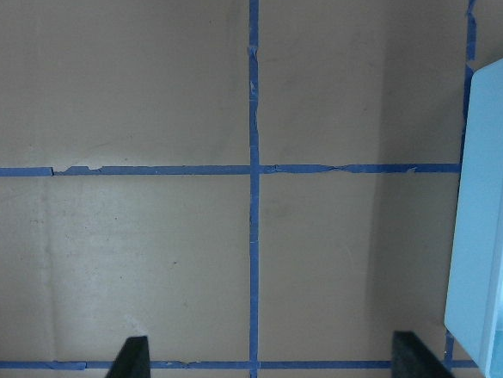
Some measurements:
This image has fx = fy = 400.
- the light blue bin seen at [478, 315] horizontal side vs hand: right
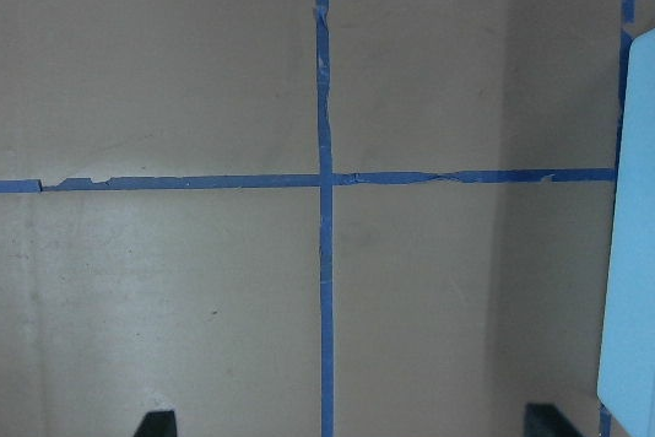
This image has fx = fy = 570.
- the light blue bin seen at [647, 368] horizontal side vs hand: right
